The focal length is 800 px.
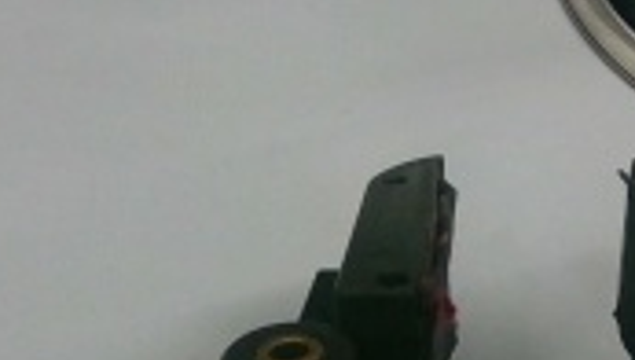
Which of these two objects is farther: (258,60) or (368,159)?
(258,60)

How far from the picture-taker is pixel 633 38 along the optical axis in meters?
0.171

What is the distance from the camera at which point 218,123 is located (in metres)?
0.166

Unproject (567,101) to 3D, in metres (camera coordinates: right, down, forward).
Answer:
(0.054, -0.017, 0.166)

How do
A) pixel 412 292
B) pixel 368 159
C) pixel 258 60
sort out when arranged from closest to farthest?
pixel 412 292
pixel 368 159
pixel 258 60

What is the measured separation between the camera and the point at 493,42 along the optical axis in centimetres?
17.9

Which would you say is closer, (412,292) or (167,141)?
(412,292)

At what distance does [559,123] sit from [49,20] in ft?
0.375

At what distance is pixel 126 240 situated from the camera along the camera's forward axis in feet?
0.483

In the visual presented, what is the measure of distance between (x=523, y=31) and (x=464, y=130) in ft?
0.121

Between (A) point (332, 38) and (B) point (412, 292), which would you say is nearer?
(B) point (412, 292)

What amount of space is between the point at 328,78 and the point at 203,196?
3.9 centimetres

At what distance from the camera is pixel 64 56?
0.181 metres

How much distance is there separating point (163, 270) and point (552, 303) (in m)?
0.067

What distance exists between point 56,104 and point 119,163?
2.2 centimetres

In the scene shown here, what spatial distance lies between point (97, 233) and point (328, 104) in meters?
0.051

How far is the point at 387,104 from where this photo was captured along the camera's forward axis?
0.167 metres

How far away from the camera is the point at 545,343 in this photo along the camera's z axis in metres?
0.127

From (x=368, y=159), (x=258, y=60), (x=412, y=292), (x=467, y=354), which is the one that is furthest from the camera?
(x=258, y=60)

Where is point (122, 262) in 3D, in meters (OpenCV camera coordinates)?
(-0.032, 0.014, 0.144)

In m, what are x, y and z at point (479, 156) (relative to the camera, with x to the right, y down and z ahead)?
(0.032, -0.005, 0.156)

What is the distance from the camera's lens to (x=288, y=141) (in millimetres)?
162

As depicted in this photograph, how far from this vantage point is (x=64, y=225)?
0.150 meters
